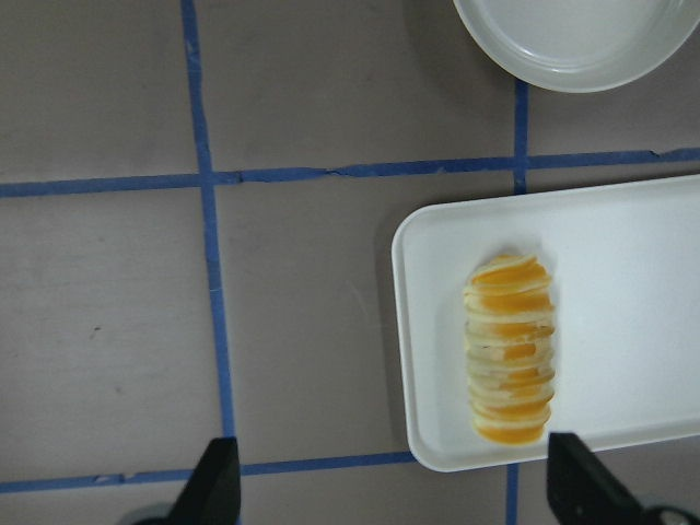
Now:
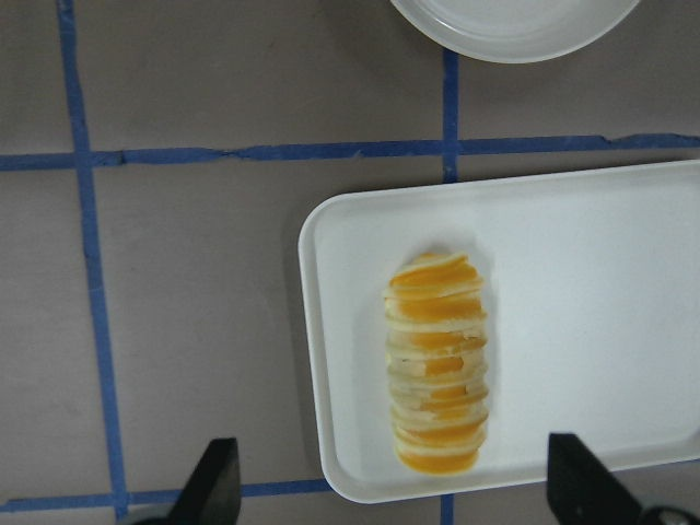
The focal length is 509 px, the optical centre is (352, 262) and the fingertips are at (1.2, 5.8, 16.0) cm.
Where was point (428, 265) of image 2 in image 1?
[506, 265]
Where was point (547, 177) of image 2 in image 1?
[606, 188]
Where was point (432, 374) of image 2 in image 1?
[509, 359]
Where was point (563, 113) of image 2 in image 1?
[618, 131]
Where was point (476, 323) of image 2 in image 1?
[547, 314]
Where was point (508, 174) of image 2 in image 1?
[570, 185]
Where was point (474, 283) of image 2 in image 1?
[544, 280]
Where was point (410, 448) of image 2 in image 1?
[488, 423]
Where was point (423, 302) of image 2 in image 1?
[503, 297]
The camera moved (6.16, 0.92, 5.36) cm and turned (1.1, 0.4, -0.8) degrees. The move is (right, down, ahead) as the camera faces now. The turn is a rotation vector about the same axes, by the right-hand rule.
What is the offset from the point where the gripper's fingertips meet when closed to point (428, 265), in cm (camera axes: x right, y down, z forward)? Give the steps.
In image 1: (506, 265)
Lens distortion: small
With the camera's turn undone = (506, 265) rotated by (-1.1, -0.4, 0.8) degrees = (502, 277)
Parallax in x = 502 − 428 = 74 px
Pixels from centre = 502 − 352 = 150 px
Depth = (focal length × move right − pixels from centre × move ahead) / parallax = (509 × 6.16 − 150 × 5.36) / 74 = (3135.44 − 804) / 74 = 2331.44 / 74 = 31.5 cm
Right of the camera = (x − centre x) × depth / focal length = (428 − 352) × 31.5 / 509 = 4.7 cm
Down from the camera = (y − centre y) × depth / focal length = (265 − 262) × 31.5 / 509 = 0.2 cm
From the fingertips = (right, down, depth) − fingertips = (4.7, 0.2, 31.5) − (1.2, 5.8, 16.0) = (3.5, -5.6, 15.5) cm
Between the fingers? no
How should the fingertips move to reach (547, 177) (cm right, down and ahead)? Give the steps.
In image 1: (606, 188)
Lens distortion: small
With the camera's turn undone = (606, 188) rotated by (-1.1, -0.4, 0.8) degrees = (602, 202)
Parallax in x = 602 − 547 = 55 px
Pixels from centre = 602 − 352 = 250 px
Depth = (focal length × move right − pixels from centre × move ahead) / parallax = (509 × 6.16 − 250 × 5.36) / 55 = (3135.44 − 1340) / 55 = 1795.44 / 55 = 32.6 cm
Right of the camera = (x − centre x) × depth / focal length = (547 − 352) × 32.6 / 509 = 12.5 cm
Down from the camera = (y − centre y) × depth / focal length = (177 − 262) × 32.6 / 509 = -5.4 cm
From the fingertips = (right, down, depth) − fingertips = (12.5, -5.4, 32.6) − (1.2, 5.8, 16.0) = (11.3, -11.2, 16.6) cm
Between the fingers? no
